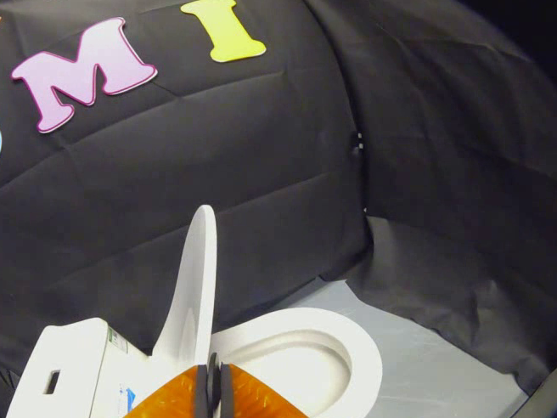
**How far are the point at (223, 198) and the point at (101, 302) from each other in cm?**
60.7 centimetres

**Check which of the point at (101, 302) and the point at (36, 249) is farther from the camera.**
the point at (101, 302)

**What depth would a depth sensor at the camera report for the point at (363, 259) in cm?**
127.1 centimetres

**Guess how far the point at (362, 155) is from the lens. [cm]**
97.3 centimetres

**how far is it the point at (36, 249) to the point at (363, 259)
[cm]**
135.8 centimetres

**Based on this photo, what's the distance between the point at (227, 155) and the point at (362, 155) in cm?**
50.3 centimetres

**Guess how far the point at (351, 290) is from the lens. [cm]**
128.0 centimetres

